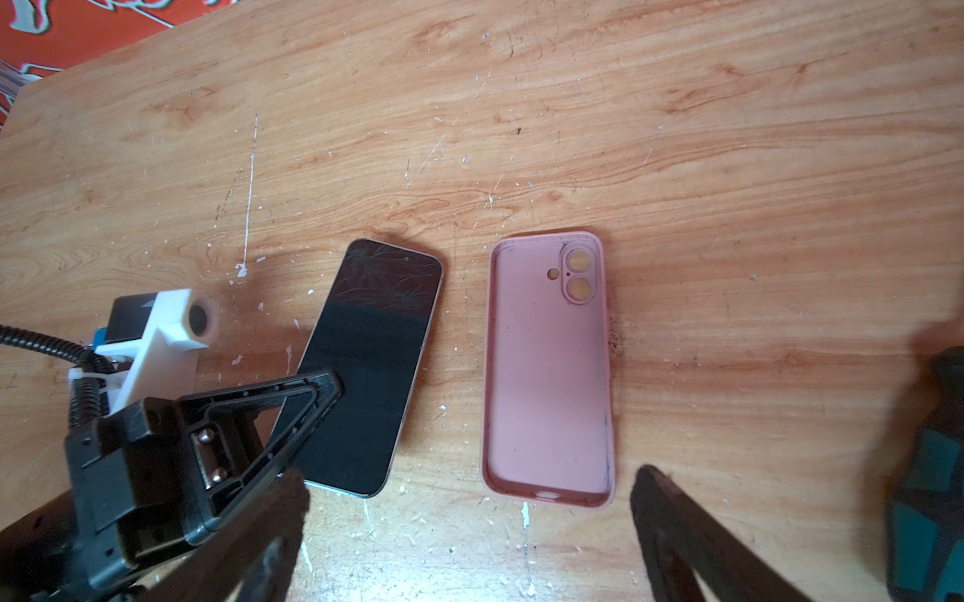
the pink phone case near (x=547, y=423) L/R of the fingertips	Right
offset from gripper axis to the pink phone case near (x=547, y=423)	Right 47mm, then down 68mm
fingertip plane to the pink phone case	84mm
